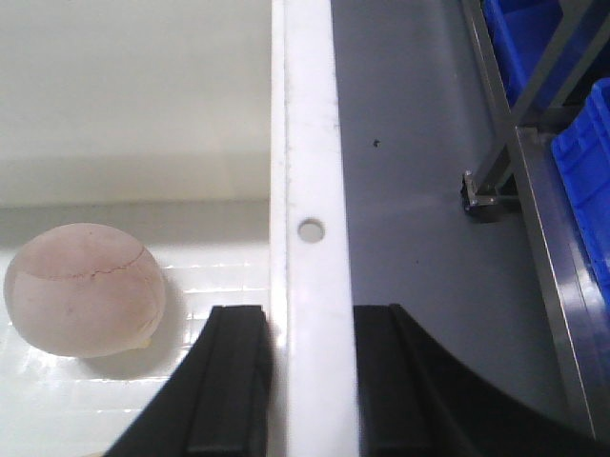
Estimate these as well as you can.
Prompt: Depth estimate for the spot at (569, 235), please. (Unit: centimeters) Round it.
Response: 82 cm

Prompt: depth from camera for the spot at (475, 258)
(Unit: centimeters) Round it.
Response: 119 cm

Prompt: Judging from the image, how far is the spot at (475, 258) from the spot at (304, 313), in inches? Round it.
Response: 46 in

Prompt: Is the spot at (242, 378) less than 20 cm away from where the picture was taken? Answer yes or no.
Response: yes

